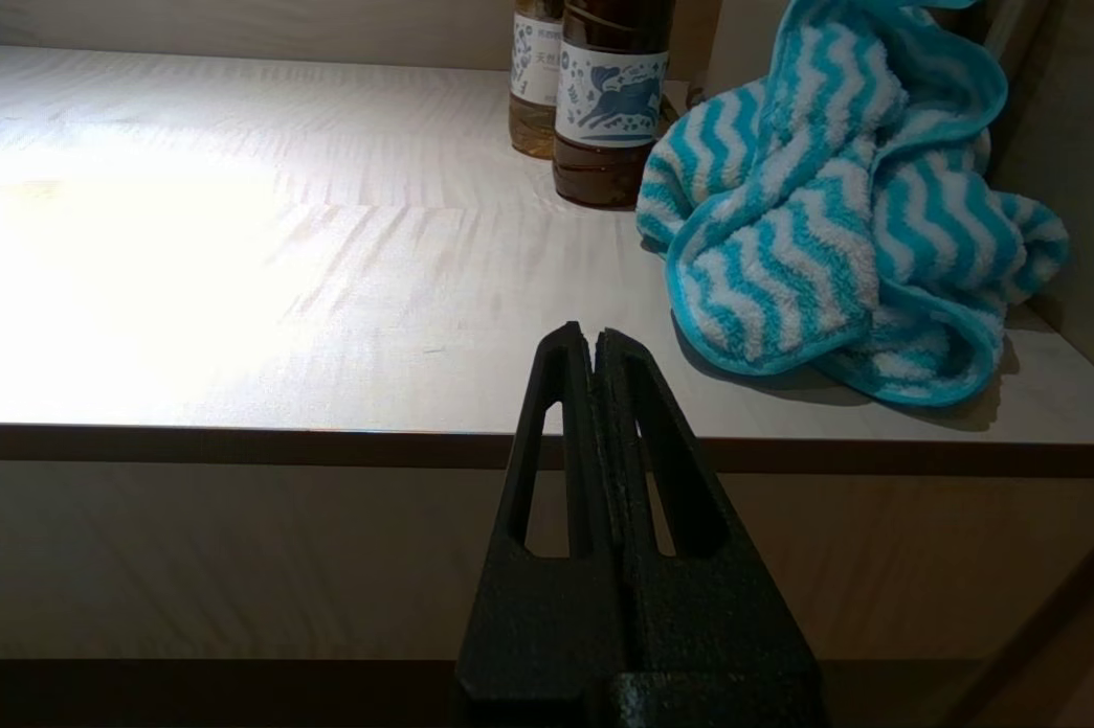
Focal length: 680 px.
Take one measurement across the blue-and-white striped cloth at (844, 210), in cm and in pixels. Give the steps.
Physical size ≈ 18.4 cm
Endpoints: (777, 40), (921, 404)
Size in pixels = sqrt((921 - 777)^2 + (404 - 40)^2) = 391 px
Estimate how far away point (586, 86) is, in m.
0.390
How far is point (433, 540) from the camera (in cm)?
29.9
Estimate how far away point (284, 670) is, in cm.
35.9
